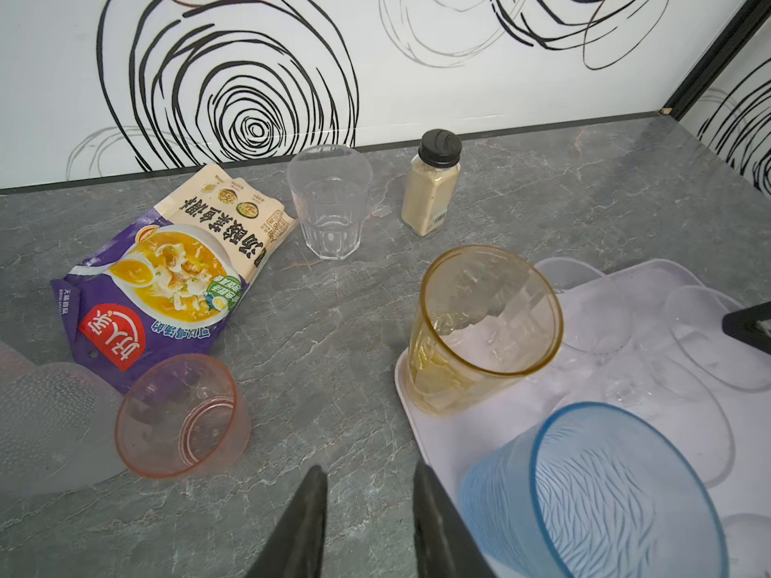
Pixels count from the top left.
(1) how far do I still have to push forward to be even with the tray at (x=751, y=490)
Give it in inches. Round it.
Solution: 4 in
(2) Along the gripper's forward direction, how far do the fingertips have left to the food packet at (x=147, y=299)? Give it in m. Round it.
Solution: 0.22 m
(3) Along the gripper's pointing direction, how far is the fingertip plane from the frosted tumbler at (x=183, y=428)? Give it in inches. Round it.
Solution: 5 in
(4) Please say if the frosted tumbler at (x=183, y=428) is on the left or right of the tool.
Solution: Left
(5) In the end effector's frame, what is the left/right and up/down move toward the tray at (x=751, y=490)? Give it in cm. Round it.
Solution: 33 cm to the right and 18 cm down
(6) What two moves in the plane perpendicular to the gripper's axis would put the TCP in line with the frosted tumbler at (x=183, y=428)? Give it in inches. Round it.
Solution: 6 in to the left and 5 in down
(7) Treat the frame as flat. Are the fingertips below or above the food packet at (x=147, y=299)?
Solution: Below
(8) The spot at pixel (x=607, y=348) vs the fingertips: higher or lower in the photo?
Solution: Higher
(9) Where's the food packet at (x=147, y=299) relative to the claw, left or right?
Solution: Left
